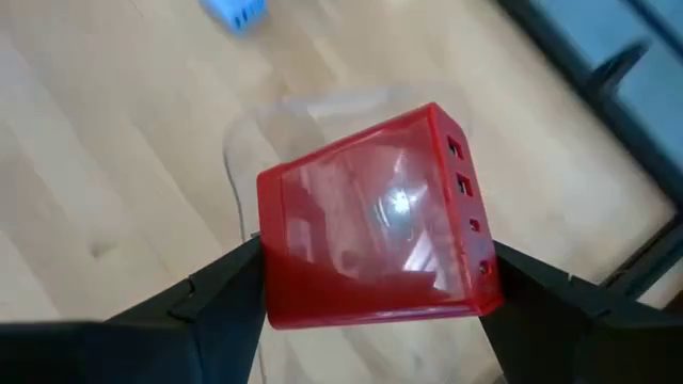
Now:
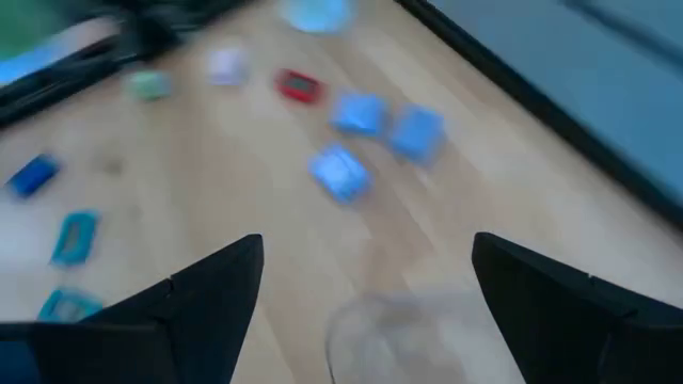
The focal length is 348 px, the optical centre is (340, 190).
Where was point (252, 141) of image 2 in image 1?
out of view
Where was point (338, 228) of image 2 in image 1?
[235, 62]
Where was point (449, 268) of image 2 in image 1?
[353, 98]
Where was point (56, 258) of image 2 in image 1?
out of view
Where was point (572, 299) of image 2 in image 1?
on the gripper
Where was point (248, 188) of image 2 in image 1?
[115, 17]
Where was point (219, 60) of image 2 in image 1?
out of view
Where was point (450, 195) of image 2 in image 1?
[354, 25]
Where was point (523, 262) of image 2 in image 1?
on the gripper
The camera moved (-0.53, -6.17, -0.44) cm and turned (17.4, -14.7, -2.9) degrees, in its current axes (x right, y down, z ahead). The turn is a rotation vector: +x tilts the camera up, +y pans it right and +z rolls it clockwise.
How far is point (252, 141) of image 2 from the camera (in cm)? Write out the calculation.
Same point in image 1: out of view, so can't triangulate
Estimated depth: about 46.8 cm
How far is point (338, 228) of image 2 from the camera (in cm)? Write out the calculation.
Same point in image 1: (235, 62)
Lens distortion: small
Without the rotation = (235, 62) rotated by (-17.4, 14.7, 2.9) degrees = (335, 174)
Parallax in y = 174 - 228 = -54 px
Pixels from centre = 174 - 190 = -16 px
Depth = (focal length * move down - pixels from centre * move ahead) / parallax = (348 * (-6.17) - (-16) * (-0.44)) / (-54) = (-2147.16 - 7.04) / (-54) = -2154.2 / (-54) = 39.9 cm
